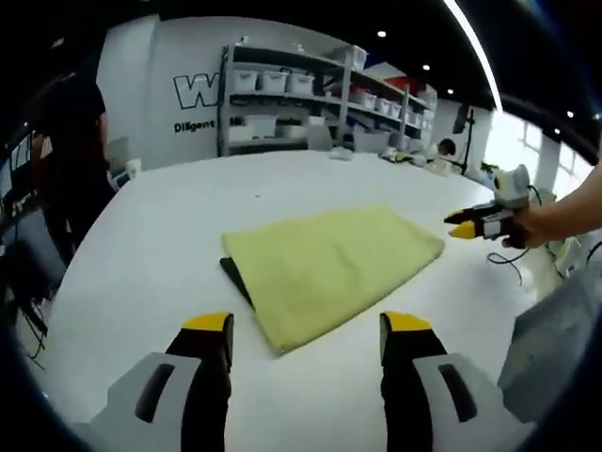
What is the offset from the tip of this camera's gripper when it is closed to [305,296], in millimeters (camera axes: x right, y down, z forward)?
(3, 33, 102)

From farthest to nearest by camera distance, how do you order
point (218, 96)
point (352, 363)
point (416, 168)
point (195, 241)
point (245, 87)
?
point (218, 96), point (245, 87), point (416, 168), point (195, 241), point (352, 363)

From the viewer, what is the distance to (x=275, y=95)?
70.97 inches

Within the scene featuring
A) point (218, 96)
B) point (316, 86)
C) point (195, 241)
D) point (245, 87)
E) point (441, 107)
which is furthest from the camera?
point (441, 107)

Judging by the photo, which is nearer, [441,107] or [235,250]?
[235,250]

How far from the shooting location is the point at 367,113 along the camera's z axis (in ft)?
10.478

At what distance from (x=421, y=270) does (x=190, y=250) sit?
376 millimetres

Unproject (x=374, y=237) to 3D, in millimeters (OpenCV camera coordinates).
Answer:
(129, 23, 354)

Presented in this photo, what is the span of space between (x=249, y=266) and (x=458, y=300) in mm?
314

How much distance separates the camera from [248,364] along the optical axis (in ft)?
0.483

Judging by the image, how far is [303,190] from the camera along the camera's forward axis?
54.1cm

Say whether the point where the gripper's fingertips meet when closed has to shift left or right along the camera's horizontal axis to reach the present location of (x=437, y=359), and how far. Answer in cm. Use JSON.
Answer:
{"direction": "right", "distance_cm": 5.5}

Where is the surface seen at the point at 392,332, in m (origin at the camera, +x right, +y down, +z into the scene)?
(0.043, 0.053, 0.081)

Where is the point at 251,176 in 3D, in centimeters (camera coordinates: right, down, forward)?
(-17.7, -16.1, 63.2)

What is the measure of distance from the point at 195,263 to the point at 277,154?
858 millimetres

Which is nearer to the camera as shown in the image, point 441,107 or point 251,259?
point 251,259

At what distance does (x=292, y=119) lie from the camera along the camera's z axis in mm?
2657

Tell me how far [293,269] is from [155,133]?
2589 millimetres

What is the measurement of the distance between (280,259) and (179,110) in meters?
2.563

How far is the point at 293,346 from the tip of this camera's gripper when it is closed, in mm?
81

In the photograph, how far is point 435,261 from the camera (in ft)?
0.993

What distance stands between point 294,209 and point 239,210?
12.1 centimetres

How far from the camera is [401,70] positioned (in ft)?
10.633

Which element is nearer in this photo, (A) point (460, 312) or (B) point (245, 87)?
(A) point (460, 312)

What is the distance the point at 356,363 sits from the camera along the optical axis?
15.5cm

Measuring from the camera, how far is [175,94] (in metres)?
1.638

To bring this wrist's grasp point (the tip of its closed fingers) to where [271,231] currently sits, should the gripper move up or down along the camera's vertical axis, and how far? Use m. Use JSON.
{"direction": "up", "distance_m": 0.040}
